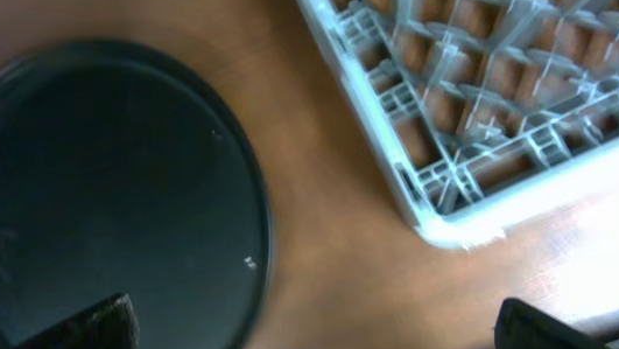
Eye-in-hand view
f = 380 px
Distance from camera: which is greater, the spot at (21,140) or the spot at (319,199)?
The spot at (21,140)
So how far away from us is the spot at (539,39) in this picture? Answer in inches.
11.2 in
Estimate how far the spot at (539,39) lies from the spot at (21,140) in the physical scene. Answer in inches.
19.0 in
